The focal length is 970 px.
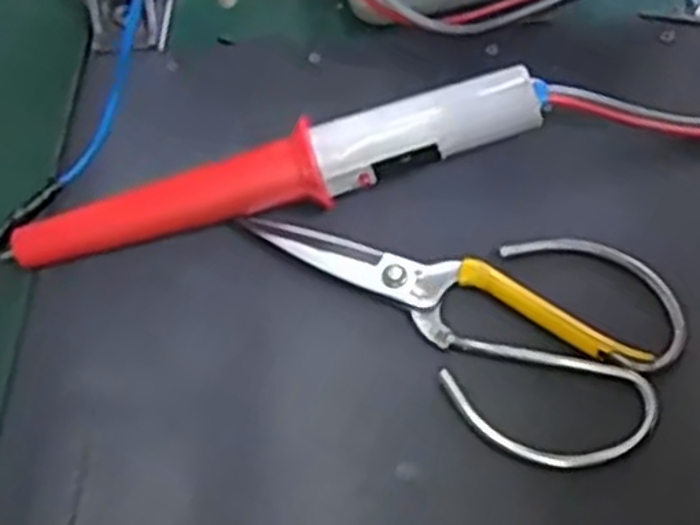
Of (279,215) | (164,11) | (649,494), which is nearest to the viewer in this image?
(649,494)

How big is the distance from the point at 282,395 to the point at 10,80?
0.259 meters

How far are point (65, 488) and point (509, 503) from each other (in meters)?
0.187

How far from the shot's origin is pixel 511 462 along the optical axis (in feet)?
1.279

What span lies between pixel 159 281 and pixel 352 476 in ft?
0.431

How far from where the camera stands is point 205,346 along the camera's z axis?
0.433m

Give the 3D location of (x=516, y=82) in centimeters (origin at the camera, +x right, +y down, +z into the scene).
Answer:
(7.6, -8.2, 43.8)

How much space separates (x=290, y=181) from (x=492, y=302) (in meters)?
0.109

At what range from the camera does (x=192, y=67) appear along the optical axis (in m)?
0.528

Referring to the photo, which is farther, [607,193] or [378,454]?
[607,193]

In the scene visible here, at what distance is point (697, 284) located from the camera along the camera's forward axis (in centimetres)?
41.5

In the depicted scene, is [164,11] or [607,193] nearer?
[607,193]

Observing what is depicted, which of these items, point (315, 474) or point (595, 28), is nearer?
point (315, 474)

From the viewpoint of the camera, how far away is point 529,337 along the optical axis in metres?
0.414

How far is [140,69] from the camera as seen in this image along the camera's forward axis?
52.9 centimetres

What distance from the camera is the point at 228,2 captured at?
0.550 meters

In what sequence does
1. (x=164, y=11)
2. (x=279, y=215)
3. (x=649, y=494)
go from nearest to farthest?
(x=649, y=494) → (x=279, y=215) → (x=164, y=11)

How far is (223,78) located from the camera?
20.55 inches

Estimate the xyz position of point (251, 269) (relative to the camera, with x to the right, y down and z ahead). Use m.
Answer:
(-0.045, 0.003, 0.448)

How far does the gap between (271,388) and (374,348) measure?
0.154 feet

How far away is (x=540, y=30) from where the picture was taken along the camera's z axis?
1.627 ft

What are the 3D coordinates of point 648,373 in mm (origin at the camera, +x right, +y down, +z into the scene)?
(125, 47, 397)

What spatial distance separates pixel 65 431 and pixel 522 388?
19.9 cm
